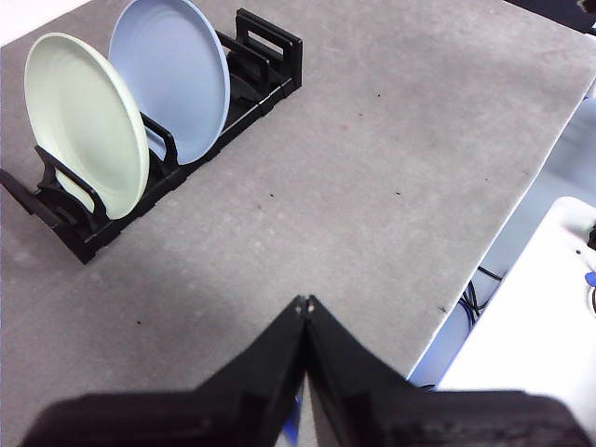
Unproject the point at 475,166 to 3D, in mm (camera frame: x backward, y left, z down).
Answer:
(-582, -234, -80)

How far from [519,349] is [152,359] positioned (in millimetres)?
381

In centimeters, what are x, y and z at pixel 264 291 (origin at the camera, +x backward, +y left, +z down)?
(-47.4, 4.6, 7.6)

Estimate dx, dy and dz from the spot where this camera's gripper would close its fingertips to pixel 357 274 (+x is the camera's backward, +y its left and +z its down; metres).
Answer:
(-0.366, -0.059, 0.029)

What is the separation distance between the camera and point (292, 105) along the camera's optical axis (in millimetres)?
634

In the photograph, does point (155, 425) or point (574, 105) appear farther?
point (574, 105)

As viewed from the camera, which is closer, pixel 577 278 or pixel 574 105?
pixel 577 278

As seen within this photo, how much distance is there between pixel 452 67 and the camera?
69.1 cm

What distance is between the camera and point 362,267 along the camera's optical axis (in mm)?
494

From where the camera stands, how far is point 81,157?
1.637 feet

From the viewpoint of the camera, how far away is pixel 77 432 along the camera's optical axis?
0.051 metres

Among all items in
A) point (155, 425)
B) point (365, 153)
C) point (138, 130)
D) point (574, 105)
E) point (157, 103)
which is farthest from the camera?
point (574, 105)

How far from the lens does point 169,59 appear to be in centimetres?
50.7

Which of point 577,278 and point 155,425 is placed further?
point 577,278

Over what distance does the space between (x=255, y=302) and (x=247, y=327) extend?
2.9 centimetres

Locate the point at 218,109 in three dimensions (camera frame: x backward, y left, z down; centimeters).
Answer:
(-49.5, 10.1, -13.4)

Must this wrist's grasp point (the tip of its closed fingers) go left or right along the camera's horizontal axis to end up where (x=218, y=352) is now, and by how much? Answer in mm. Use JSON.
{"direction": "left", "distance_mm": 91}

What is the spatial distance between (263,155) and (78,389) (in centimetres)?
34.7

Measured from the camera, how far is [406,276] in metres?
0.490

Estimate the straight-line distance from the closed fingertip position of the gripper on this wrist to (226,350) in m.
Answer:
0.342

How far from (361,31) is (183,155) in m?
0.408

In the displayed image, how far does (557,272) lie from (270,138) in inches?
15.77

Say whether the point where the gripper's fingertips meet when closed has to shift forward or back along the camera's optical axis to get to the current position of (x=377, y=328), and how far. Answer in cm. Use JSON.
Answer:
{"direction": "forward", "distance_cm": 33.4}

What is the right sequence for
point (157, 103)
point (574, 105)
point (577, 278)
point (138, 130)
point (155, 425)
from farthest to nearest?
1. point (574, 105)
2. point (157, 103)
3. point (577, 278)
4. point (138, 130)
5. point (155, 425)

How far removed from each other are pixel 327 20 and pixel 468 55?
250 millimetres

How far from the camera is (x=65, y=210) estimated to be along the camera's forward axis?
0.498 metres

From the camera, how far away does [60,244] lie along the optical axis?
501 mm
